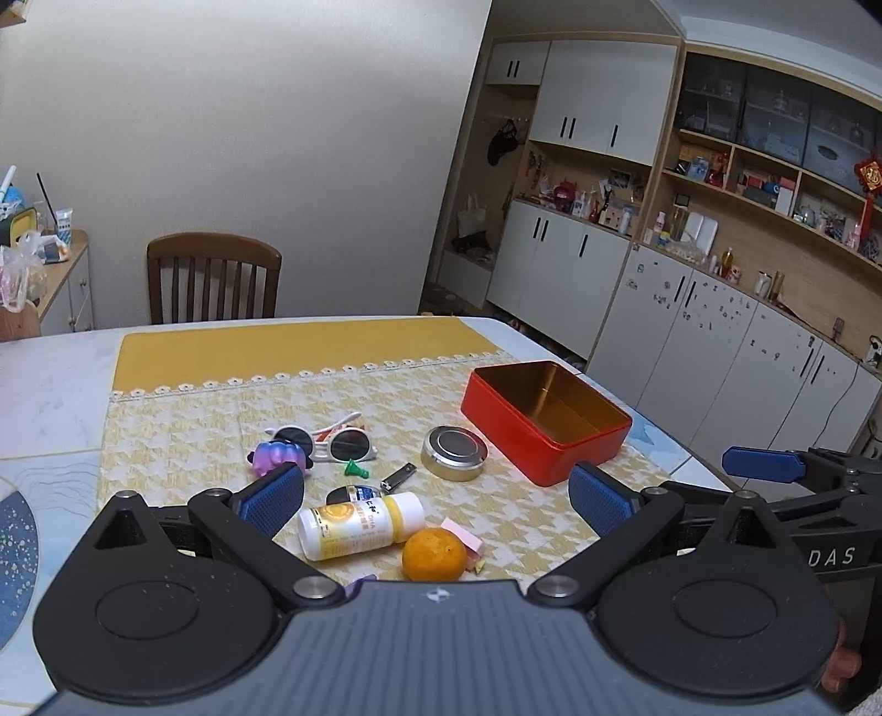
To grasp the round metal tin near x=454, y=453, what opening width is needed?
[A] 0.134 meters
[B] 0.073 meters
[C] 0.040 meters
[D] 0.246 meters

B

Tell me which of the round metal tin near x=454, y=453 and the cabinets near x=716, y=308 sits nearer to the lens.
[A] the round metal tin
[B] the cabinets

A

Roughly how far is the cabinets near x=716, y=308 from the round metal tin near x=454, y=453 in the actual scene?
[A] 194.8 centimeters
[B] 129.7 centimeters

A

